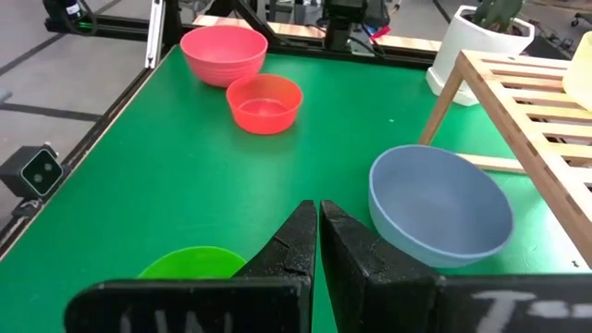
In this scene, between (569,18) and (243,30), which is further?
(569,18)

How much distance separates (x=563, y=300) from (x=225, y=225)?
34.0 cm

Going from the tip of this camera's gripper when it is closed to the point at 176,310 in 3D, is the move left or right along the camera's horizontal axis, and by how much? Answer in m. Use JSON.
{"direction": "left", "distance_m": 0.024}

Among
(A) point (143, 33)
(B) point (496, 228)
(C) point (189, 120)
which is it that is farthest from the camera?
(A) point (143, 33)

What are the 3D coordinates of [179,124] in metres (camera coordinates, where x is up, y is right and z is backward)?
(0.067, -0.182, -0.479)

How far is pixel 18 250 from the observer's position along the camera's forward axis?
0.308m

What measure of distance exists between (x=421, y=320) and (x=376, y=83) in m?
0.637

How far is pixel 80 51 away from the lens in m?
2.651

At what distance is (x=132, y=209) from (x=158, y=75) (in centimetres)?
32.9

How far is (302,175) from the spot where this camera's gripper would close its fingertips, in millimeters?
313

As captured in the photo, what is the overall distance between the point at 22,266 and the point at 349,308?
1.202 ft

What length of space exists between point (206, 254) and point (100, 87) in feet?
8.241

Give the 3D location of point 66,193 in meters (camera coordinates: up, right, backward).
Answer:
(-0.033, -0.278, -0.363)

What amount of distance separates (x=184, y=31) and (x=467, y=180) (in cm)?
67.2

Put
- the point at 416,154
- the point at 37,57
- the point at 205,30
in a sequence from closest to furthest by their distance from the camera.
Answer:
the point at 416,154, the point at 205,30, the point at 37,57

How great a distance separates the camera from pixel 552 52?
303.3cm

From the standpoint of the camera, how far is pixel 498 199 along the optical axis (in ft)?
1.066

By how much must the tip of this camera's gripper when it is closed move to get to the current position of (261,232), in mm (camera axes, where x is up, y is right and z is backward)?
(-58, -49, -241)

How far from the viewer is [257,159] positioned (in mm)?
436

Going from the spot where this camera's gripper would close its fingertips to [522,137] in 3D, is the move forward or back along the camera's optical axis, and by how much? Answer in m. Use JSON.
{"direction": "forward", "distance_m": 0.134}

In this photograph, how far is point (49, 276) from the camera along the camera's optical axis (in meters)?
0.293

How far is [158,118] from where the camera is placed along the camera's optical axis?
0.485 meters

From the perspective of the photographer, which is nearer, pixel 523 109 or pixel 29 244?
pixel 523 109

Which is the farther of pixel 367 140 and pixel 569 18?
pixel 569 18

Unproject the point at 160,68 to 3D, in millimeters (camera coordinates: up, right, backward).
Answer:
(196, -268, -601)

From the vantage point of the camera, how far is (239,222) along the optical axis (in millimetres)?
358

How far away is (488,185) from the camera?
0.338 m
